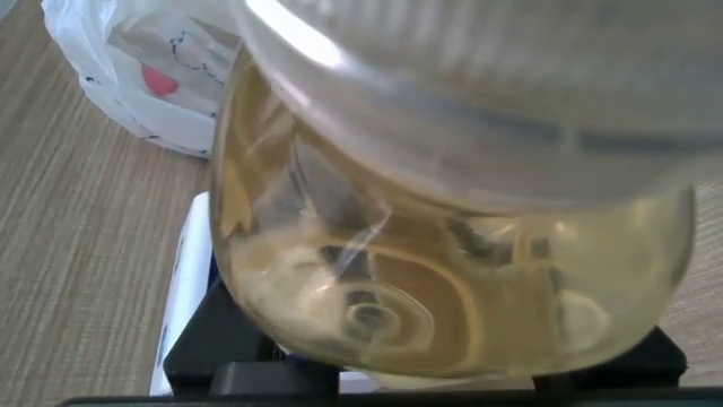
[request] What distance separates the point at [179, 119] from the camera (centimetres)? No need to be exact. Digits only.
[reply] 24
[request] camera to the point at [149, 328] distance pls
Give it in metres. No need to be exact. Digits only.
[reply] 0.21
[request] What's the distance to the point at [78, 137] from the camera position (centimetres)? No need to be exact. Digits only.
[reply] 25
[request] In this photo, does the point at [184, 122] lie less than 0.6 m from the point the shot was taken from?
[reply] Yes.
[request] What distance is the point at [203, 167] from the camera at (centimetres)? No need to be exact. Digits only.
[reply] 28
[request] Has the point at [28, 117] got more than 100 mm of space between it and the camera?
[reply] Yes.
